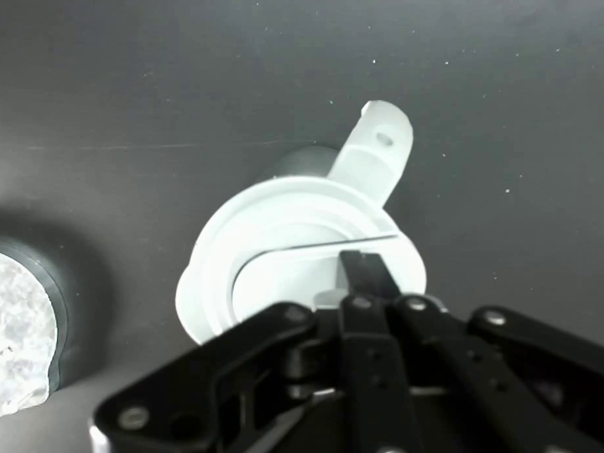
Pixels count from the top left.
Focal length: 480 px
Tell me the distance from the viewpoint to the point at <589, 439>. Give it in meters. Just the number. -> 0.076
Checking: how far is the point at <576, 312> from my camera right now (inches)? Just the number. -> 16.5
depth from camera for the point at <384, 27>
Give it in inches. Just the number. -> 15.0
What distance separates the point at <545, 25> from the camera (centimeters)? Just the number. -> 37.6
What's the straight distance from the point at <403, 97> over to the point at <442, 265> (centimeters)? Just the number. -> 14.5
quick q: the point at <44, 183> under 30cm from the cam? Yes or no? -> No
